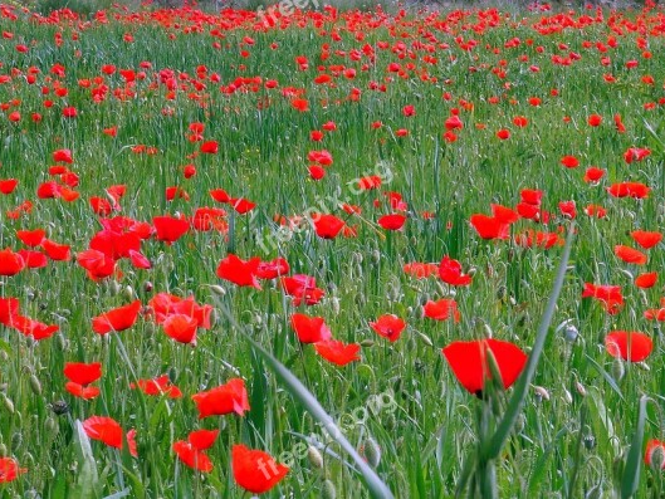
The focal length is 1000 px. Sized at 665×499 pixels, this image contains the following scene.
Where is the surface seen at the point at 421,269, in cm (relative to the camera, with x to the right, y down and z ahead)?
(19, 4, 212)

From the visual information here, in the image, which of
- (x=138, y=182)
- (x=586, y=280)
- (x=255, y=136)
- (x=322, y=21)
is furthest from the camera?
(x=322, y=21)

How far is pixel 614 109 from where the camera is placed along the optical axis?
18.2ft

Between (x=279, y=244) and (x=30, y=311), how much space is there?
684mm

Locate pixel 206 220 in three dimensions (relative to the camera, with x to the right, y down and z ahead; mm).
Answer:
(-317, -73, 2530)

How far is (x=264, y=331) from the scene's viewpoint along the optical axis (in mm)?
1747

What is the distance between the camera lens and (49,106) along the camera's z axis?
4845 mm

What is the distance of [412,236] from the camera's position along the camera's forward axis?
2.86 m

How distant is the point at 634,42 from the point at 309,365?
28.2 feet

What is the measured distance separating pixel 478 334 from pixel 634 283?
1.98ft

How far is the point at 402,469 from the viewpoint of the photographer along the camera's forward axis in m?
1.28

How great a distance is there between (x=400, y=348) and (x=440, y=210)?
1.07 metres

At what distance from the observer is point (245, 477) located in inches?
40.3

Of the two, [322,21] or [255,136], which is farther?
[322,21]

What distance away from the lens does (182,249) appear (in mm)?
2782

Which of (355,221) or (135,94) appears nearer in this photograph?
(355,221)

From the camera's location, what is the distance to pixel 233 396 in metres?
1.25

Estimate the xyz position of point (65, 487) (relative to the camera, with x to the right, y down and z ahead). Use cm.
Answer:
(-35, 31, 131)

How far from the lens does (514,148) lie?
4475 mm

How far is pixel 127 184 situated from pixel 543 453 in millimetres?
2772

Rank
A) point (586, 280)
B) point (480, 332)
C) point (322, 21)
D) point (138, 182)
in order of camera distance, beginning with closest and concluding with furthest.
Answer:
point (480, 332) < point (586, 280) < point (138, 182) < point (322, 21)

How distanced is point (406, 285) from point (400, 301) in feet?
0.43

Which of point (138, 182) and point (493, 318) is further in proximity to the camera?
point (138, 182)
